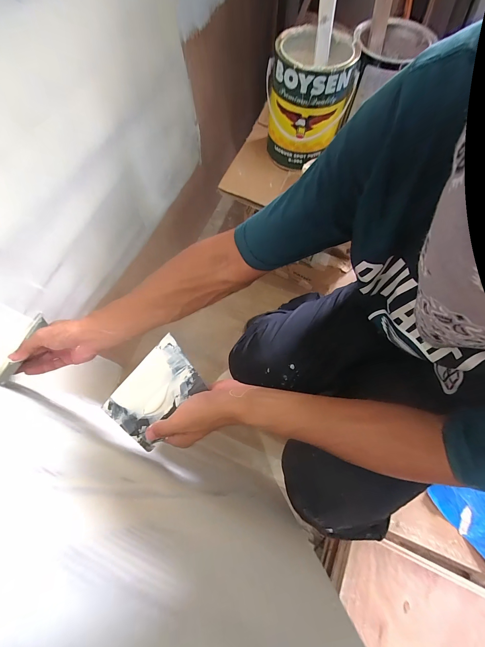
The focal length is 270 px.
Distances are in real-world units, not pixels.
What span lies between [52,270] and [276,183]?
0.522m

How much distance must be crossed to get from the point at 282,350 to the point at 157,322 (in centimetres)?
20.0

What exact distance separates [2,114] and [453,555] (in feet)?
4.163

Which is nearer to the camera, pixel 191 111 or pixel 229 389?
pixel 229 389

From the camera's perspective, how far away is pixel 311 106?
1.760ft

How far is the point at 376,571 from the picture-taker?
0.540m

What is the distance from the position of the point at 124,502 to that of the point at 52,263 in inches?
18.57

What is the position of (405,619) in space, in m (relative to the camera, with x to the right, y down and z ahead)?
(0.314, 0.570, 0.514)

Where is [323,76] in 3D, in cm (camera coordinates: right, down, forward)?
(14.9, -45.1, 48.7)

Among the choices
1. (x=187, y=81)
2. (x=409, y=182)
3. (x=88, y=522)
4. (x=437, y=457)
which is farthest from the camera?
(x=187, y=81)

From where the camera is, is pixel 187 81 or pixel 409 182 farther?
pixel 187 81

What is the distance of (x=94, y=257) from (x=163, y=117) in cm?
45.0

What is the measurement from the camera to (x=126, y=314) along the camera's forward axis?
0.406 m

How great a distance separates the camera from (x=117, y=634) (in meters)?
0.104

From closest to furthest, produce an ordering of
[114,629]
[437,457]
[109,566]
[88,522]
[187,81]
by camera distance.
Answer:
[114,629], [109,566], [88,522], [437,457], [187,81]

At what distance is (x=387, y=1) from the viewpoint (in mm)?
532

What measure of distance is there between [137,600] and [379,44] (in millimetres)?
933

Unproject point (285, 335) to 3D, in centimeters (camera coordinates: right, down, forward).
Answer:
(6.7, 1.8, 41.3)

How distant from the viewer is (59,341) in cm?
41.3

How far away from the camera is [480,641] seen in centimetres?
50.0

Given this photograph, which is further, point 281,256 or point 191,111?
point 191,111

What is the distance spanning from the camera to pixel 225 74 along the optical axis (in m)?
0.931

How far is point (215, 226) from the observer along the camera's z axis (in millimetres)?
1094
